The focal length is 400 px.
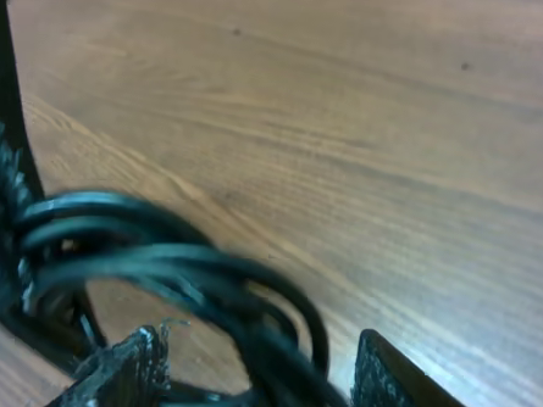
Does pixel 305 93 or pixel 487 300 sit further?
pixel 305 93

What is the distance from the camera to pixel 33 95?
53.7cm

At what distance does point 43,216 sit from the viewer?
0.287ft

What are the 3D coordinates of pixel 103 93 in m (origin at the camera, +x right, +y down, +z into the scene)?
(-0.216, -0.142, 0.502)

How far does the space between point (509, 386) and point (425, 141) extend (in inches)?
7.94

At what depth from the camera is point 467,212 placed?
1.017 ft

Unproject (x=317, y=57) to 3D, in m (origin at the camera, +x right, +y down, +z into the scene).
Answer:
(0.052, -0.165, 0.447)

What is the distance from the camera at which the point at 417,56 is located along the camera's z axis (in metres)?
0.413

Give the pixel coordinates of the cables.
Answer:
[183,272]

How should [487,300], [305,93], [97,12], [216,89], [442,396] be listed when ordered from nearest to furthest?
[442,396] < [487,300] < [305,93] < [216,89] < [97,12]

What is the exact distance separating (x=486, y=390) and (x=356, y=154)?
8.17 inches

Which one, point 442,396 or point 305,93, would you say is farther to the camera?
point 305,93

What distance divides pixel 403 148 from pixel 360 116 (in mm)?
57

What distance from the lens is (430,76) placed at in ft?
1.298

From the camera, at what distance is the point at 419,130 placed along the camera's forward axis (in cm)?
36.2

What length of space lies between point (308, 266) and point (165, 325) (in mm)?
124

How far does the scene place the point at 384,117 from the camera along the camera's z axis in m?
0.380

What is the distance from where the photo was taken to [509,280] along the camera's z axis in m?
0.277
